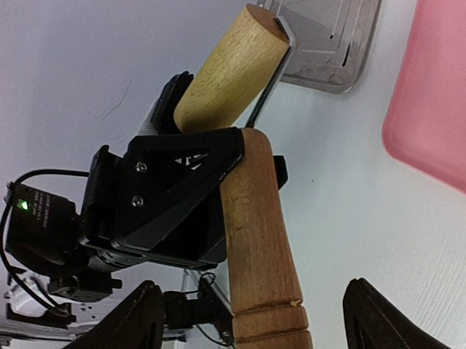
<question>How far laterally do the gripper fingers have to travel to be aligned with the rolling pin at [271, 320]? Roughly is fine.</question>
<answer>right 3 millimetres</answer>
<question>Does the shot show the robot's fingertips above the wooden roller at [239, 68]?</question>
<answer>no</answer>
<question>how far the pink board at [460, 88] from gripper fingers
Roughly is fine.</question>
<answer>roughly 282 millimetres</answer>
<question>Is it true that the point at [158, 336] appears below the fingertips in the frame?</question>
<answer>yes</answer>
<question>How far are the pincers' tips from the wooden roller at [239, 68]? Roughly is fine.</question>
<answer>roughly 116 millimetres</answer>
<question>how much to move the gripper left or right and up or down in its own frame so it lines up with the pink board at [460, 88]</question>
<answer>right 212 millimetres, up 42 millimetres</answer>
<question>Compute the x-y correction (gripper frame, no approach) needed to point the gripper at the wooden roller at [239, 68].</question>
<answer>left 11 millimetres, up 62 millimetres</answer>
